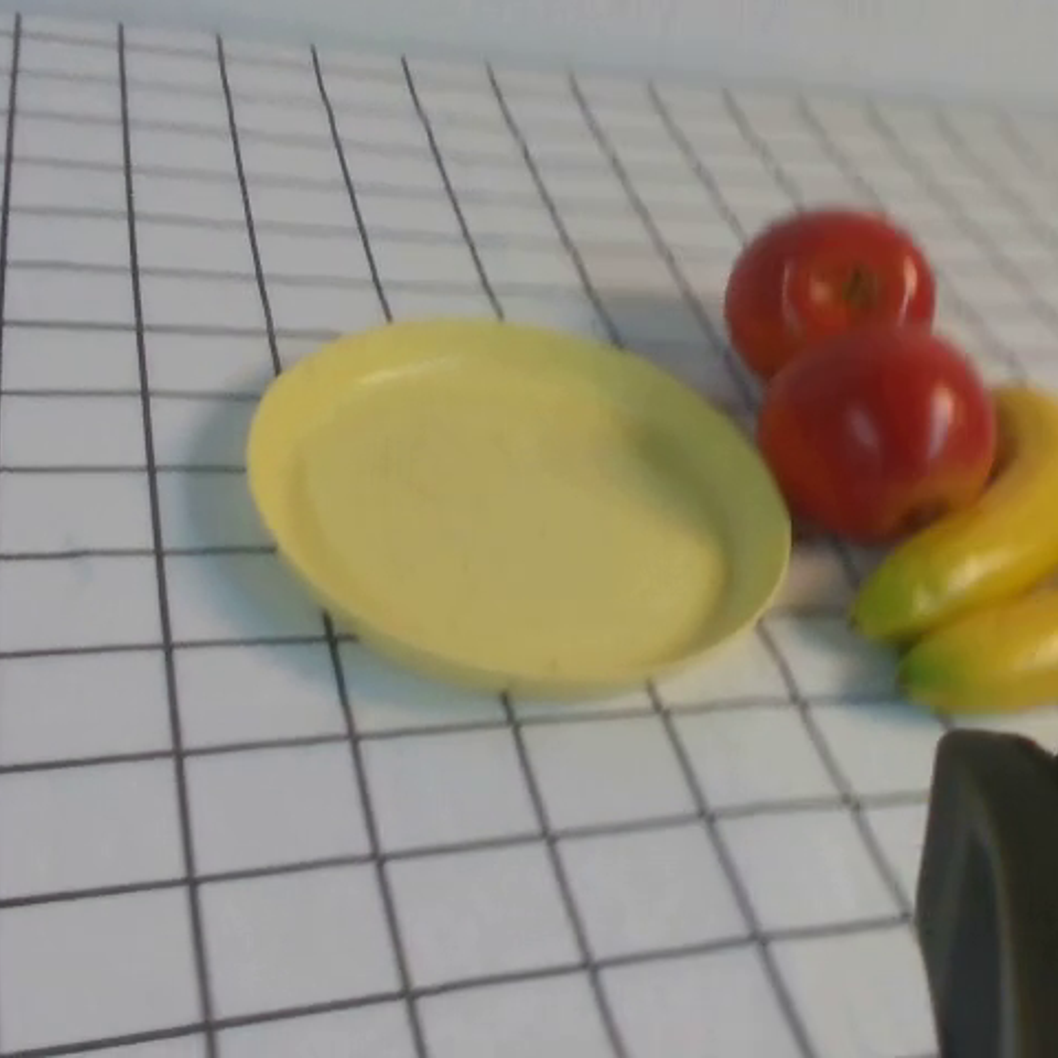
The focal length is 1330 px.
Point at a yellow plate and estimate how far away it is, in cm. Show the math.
Position in the image: (525, 512)
Edge pixels: (249, 472), (788, 546)
Size in pixels = √((788 − 249)² + (546 − 472)²) = 544 px
Real size ≈ 18.3 cm
Distance from the camera = focal length × real size ÷ size in pixels = 1330 × 18.3 ÷ 544 = 44.7 cm
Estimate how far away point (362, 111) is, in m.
0.654
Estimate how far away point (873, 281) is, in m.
0.514
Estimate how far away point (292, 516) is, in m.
0.429
